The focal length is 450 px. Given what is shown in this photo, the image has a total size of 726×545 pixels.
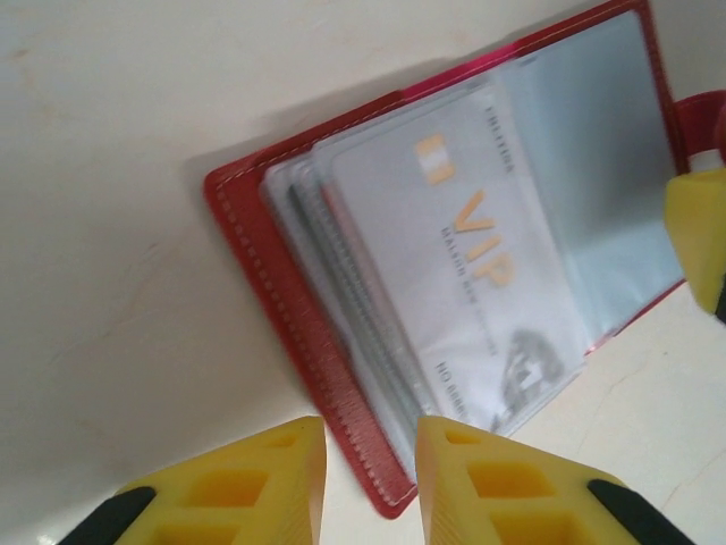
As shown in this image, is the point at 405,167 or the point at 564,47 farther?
the point at 564,47

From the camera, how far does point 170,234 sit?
0.338 ft

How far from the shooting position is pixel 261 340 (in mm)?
113

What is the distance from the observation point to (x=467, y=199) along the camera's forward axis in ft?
0.404

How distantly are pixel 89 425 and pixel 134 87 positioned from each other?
0.249 feet

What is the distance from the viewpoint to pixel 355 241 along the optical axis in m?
0.116

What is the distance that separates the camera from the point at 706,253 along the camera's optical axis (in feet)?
0.361

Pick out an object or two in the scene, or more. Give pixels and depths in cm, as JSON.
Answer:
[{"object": "red card holder", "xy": [284, 329], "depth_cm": 11.4}, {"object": "credit card", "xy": [475, 261], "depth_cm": 12.6}]

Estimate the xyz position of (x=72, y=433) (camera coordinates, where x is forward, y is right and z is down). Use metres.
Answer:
(0.098, -0.065, 0.036)

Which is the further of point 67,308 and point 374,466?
point 374,466

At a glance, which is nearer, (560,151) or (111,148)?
(111,148)

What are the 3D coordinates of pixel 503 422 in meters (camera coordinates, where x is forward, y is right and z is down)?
(0.135, 0.042, 0.046)

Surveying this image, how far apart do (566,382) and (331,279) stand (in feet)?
0.287

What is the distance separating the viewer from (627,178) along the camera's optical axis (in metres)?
0.158

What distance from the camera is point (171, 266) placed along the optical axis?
0.104 metres

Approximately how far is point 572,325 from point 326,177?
93mm

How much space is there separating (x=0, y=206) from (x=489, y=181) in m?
0.116

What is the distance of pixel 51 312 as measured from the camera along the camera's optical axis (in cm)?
9.5
